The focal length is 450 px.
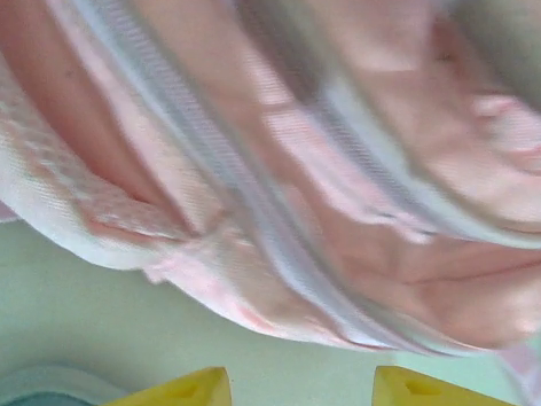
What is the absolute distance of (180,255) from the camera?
5.04 inches

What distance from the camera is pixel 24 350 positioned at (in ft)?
0.54

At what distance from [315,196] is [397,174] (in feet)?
0.08

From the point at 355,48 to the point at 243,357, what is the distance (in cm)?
14.0

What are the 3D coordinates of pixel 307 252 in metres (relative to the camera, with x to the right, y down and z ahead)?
(0.011, 0.014, 0.129)

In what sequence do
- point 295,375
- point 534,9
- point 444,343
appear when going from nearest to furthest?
point 534,9 < point 444,343 < point 295,375

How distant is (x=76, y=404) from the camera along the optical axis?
166 mm

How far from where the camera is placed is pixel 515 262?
15.5cm

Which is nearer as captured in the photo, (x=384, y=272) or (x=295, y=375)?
(x=384, y=272)

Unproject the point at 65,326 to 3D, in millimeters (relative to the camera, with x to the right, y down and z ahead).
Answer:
(-77, 46, 171)

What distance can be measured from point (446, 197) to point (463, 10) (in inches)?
1.87

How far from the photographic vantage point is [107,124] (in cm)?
12.3

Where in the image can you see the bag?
[361,178]

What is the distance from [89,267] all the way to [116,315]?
0.070 feet

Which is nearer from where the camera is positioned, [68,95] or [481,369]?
[68,95]

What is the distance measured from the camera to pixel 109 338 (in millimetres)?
176

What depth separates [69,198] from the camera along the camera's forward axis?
0.11 meters

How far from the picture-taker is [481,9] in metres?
0.11
